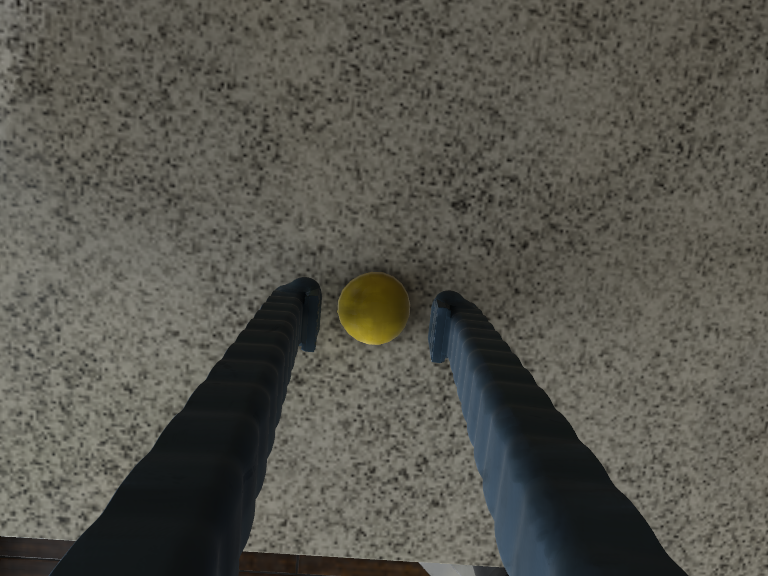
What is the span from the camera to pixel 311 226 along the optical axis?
12.99 inches

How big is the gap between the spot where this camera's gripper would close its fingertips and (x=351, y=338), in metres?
0.048

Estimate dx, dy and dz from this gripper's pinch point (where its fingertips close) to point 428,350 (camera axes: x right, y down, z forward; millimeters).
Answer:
(43, 30, 42)

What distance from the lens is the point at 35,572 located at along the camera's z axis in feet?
4.246

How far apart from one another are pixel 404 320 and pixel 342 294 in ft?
0.172

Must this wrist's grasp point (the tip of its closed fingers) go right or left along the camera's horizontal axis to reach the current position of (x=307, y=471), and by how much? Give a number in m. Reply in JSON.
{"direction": "left", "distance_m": 0.059}

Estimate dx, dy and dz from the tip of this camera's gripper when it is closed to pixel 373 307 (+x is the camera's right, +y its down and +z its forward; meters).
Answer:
(-0.002, -0.007, 0.004)

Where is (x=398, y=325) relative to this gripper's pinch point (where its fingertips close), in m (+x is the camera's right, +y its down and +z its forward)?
(0.017, 0.007, 0.013)

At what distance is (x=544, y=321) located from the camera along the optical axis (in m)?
0.345

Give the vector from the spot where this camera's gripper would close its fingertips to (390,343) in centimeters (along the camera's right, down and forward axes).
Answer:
(1.1, 2.4, 4.0)

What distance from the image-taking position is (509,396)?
139mm

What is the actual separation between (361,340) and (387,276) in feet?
0.177

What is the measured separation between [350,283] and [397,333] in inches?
2.11

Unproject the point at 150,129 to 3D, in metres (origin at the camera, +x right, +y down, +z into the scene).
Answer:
(-0.179, -0.122, 0.318)

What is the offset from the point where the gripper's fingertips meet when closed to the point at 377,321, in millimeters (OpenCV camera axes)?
(1, 3, 6)

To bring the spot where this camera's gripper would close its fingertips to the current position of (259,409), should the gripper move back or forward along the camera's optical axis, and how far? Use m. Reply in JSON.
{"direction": "back", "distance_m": 0.185}

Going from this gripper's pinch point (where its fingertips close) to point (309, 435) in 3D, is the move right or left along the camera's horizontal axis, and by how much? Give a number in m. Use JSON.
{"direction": "left", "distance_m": 0.056}

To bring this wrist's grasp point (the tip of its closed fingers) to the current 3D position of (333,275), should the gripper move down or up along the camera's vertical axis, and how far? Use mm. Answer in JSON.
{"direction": "up", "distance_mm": 32}

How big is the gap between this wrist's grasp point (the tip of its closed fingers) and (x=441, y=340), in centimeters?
5.5

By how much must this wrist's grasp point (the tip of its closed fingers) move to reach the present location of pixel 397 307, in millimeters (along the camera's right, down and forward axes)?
(16, -7, 10)
